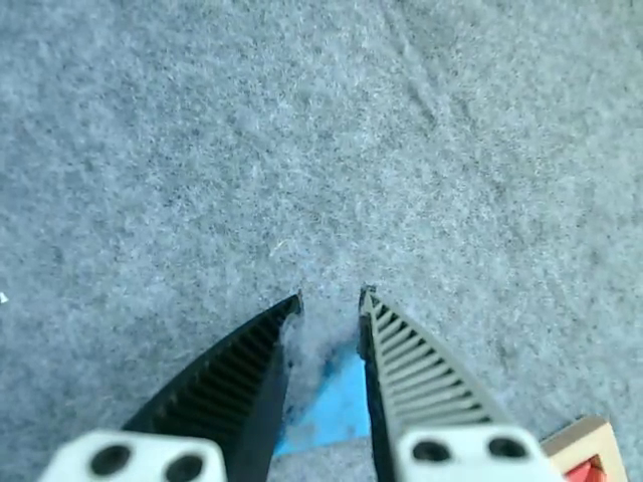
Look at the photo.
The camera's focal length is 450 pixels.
### Which is further into the scene, pixel (96, 329) or pixel (407, 179)?
Pixel (407, 179)

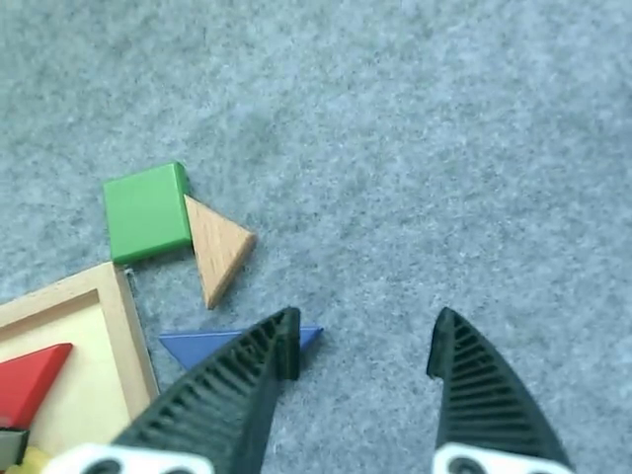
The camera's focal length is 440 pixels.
### Which is further into the scene, pixel (112, 136) or pixel (247, 397)?
Pixel (112, 136)

